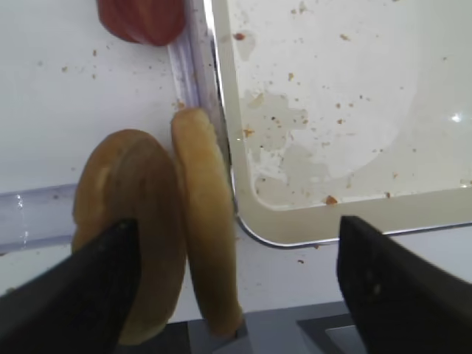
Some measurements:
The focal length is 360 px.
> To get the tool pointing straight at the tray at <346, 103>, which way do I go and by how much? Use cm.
5.9 to the right, 2.7 up
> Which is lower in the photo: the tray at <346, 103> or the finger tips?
the finger tips
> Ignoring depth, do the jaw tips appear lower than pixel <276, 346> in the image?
no
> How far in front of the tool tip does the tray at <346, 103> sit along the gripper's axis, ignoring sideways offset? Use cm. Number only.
8.9
